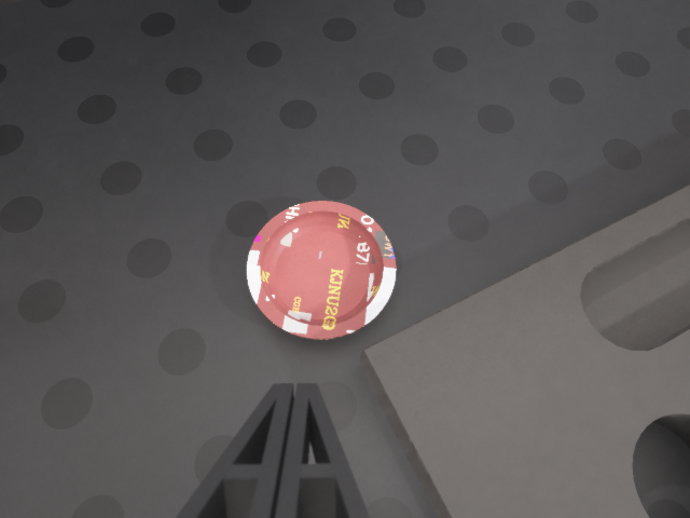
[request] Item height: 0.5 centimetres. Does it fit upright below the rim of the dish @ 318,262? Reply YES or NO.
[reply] YES
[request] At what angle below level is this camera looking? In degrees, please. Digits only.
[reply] 66
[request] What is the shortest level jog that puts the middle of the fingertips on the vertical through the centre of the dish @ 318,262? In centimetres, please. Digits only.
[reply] 5.6
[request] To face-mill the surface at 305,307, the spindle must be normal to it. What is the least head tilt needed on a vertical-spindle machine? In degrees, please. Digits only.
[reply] 0
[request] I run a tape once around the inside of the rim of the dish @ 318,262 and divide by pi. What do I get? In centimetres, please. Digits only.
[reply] 4.7
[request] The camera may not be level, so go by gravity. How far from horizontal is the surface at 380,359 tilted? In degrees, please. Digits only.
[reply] 0
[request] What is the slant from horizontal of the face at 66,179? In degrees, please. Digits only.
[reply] 0
